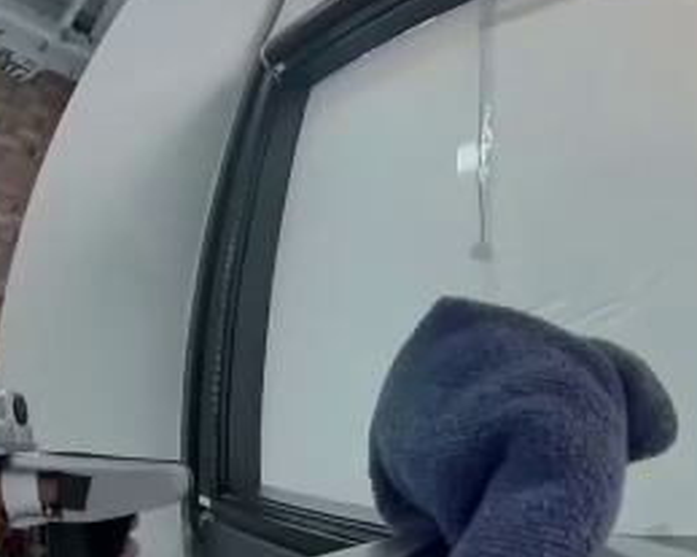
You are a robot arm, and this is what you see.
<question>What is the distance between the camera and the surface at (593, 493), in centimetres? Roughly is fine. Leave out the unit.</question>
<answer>6</answer>
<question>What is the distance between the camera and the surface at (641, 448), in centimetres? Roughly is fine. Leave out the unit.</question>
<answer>8</answer>
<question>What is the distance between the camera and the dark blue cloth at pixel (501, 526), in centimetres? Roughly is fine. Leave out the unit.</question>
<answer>7</answer>
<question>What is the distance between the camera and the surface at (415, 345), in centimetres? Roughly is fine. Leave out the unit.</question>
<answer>11</answer>
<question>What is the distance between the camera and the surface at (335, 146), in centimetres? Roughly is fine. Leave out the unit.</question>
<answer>69</answer>
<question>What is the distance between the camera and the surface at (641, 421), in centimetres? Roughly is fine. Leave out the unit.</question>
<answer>8</answer>
